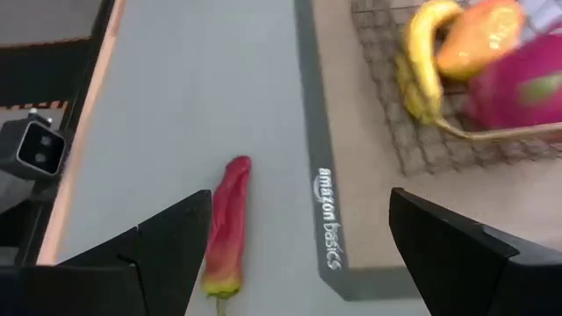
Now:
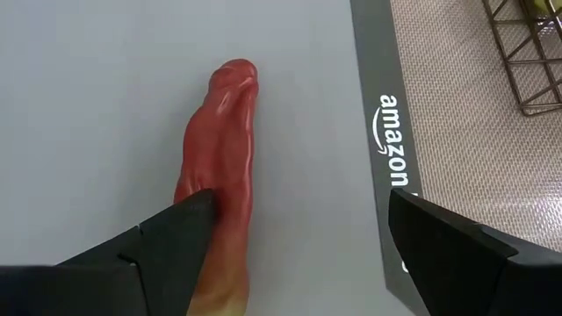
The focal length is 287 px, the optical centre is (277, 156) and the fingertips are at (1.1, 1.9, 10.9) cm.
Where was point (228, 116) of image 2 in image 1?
[233, 188]
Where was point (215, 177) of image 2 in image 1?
[226, 223]
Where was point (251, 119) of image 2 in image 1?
[245, 190]
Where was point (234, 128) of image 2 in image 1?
[235, 195]
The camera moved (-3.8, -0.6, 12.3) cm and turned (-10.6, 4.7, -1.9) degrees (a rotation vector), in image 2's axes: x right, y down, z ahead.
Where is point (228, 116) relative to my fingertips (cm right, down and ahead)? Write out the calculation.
In image 1: (233, 188)
Lens distortion: small, but the parallax is too slight for a reliable depth
Depth by eye ≈ 12.1 cm
Right of the camera = (x − centre x) × depth / focal length = (228 − 277) × 12.1 / 287 = -2.1 cm
Down from the camera = (y − centre y) × depth / focal length = (116 − 156) × 12.1 / 287 = -1.7 cm
From the fingertips = (right, down, depth) − fingertips = (-2.1, -1.7, 12.1) − (1.1, 1.9, 10.9) = (-3.2, -3.6, 1.2) cm
Would the fingertips close on that exact spot? no
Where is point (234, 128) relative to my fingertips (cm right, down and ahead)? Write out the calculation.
In image 1: (235, 195)
Lens distortion: small
Corrected for the turn = (235, 195) rotated by (10.6, -4.7, 1.9) degrees = (211, 140)
Disparity in x = 211 − 234 = -23 px
Pixels from centre = 211 − 277 = -66 px
Depth = (focal length × move right − pixels from centre × move ahead) / disparity = (287 × (-3.8) − (-66) × 12.3) / (-23) = (-1090.6 − (-811.8)) / (-23) = -278.8 / (-23) = 12.1 cm
Right of the camera = (x − centre x) × depth / focal length = (234 − 277) × 12.1 / 287 = -1.8 cm
Down from the camera = (y − centre y) × depth / focal length = (128 − 156) × 12.1 / 287 = -1.2 cm
From the fingertips = (right, down, depth) − fingertips = (-1.8, -1.2, 12.1) − (1.1, 1.9, 10.9) = (-2.9, -3.1, 1.2) cm
Would the fingertips close on that exact spot? no
